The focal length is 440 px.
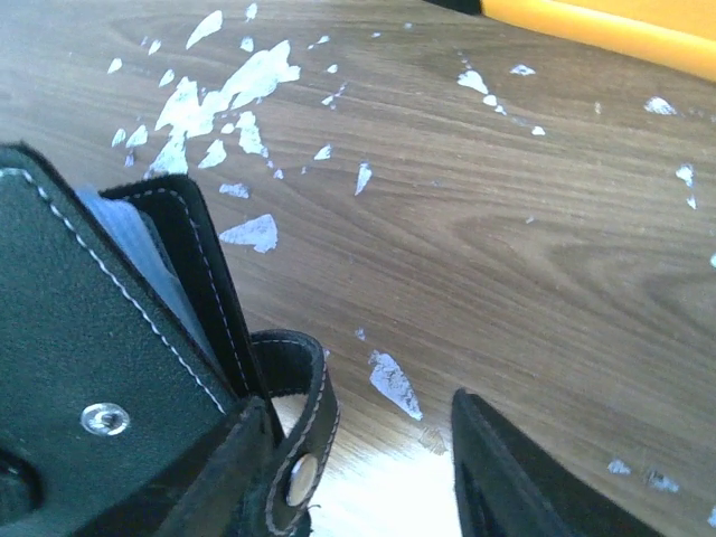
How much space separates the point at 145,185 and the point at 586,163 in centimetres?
14.2

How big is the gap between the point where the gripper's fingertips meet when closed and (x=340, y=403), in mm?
85

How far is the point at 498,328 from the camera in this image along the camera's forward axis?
0.158 m

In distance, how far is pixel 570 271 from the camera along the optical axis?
0.151m

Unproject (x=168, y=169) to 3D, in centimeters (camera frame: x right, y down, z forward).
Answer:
(-10.5, -5.5, 24.0)

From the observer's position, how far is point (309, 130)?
20.5 cm

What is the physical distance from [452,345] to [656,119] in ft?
0.344

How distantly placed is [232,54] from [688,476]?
0.872 ft

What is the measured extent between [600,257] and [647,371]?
39 millimetres

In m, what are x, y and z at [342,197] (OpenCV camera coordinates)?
(-0.007, -0.032, 0.192)

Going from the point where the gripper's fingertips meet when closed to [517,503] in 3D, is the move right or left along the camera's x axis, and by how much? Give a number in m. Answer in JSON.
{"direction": "right", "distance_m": 0.020}

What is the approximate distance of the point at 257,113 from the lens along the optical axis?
0.722ft

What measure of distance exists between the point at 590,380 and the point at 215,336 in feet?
0.393

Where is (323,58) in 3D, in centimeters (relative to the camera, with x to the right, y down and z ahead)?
(-1.7, -10.1, 20.9)

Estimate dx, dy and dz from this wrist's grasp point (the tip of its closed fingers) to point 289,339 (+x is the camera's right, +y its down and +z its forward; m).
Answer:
(-0.020, -0.013, 0.028)

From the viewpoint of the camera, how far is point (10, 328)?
3.07 inches

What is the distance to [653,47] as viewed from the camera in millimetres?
146

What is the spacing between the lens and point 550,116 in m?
0.162

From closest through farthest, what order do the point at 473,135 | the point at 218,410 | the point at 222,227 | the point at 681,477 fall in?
the point at 218,410
the point at 681,477
the point at 473,135
the point at 222,227

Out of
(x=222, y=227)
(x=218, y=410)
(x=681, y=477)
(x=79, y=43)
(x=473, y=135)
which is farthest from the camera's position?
(x=79, y=43)

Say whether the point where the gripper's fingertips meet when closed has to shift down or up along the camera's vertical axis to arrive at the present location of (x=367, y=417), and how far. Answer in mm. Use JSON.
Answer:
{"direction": "down", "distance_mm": 25}

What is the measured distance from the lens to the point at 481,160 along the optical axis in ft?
0.557

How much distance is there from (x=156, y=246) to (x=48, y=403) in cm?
3.7

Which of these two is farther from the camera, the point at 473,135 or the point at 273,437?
the point at 473,135

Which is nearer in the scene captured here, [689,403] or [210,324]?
[210,324]

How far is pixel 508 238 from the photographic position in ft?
0.529

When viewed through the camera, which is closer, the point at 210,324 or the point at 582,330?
the point at 210,324
